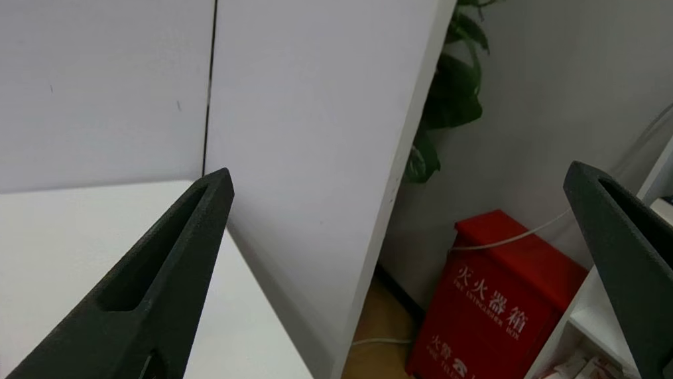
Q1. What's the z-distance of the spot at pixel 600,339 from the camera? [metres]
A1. Approximately 0.841 metres

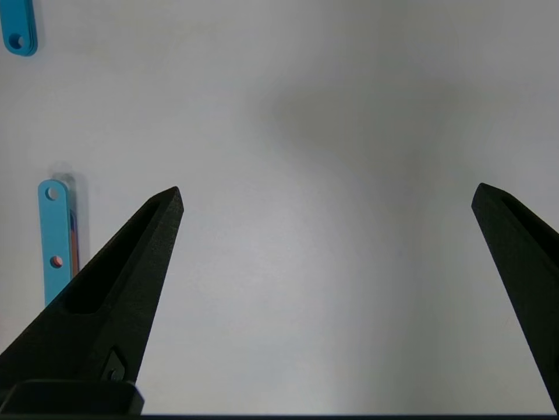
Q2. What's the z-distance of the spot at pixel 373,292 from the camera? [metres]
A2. Approximately 0.274 metres

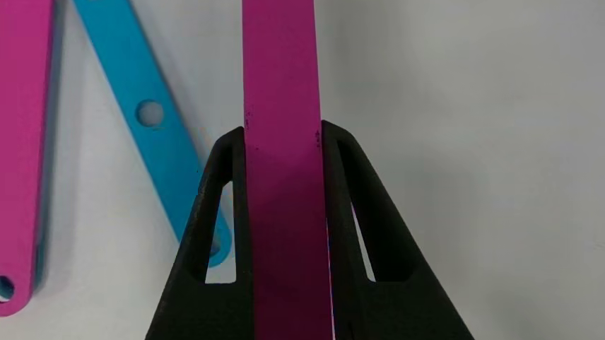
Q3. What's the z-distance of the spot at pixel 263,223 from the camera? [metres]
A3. Approximately 0.123 metres

